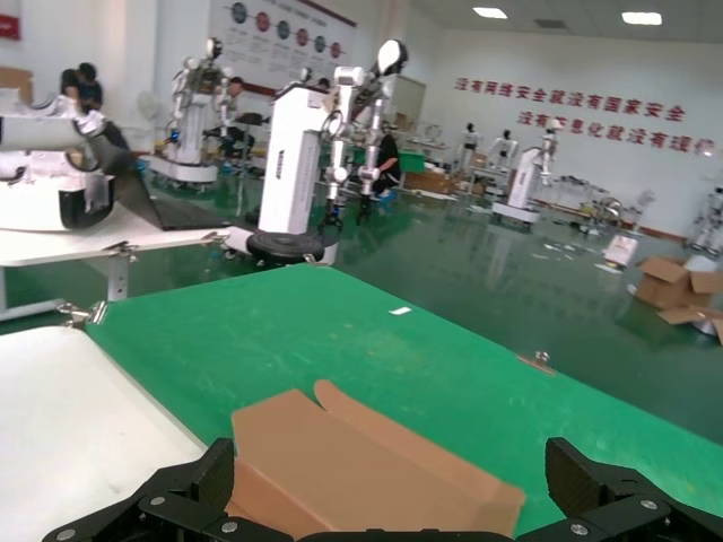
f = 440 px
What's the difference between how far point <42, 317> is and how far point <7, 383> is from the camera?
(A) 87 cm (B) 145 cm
B
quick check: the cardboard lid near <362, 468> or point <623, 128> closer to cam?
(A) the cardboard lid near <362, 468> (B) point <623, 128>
A
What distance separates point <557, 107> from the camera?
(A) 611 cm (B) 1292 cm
A
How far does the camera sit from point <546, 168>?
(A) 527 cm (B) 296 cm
A
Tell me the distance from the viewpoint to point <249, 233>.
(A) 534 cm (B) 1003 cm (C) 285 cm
C
